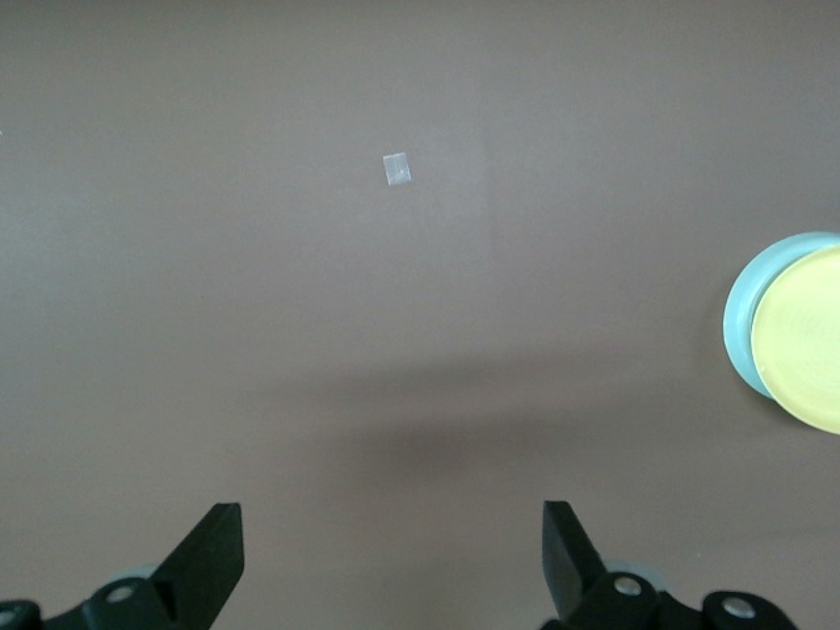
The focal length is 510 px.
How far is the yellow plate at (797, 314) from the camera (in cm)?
50.3
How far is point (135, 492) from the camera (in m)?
0.583
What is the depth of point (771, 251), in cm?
51.1
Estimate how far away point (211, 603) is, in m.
0.129
